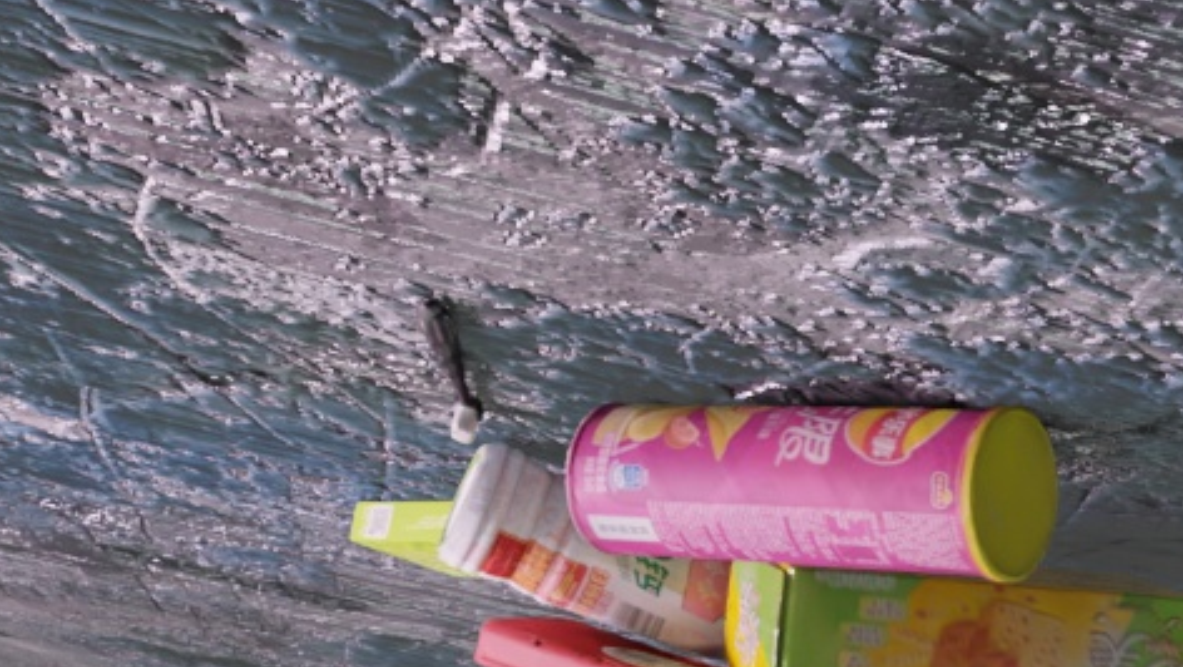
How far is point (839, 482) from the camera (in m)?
0.944
